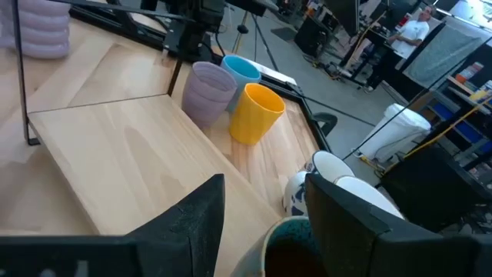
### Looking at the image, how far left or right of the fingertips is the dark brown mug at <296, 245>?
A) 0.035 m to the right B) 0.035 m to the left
A)

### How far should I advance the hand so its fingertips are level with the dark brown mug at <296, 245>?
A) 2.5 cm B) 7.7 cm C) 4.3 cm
B)

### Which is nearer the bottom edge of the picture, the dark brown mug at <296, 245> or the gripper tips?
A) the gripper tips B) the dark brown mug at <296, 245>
B)

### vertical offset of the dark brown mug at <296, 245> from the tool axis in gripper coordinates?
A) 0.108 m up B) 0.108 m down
B)

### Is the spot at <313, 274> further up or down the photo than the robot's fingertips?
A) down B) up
A)

